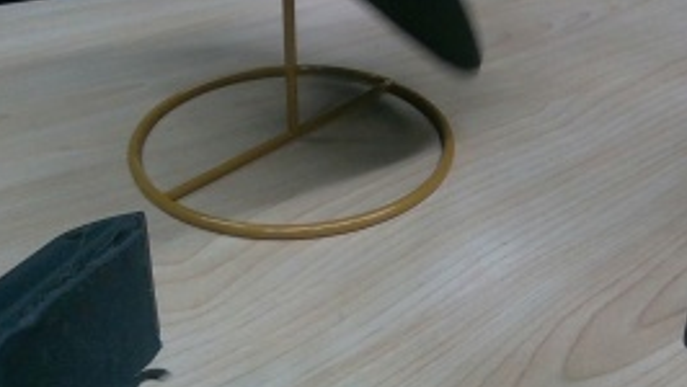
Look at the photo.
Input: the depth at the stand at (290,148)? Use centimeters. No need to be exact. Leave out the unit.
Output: 28
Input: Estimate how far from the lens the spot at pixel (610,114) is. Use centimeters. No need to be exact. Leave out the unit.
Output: 31
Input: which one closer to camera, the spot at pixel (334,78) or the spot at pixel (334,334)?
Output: spot at pixel (334,334)
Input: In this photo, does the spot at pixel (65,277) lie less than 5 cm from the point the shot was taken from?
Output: No.
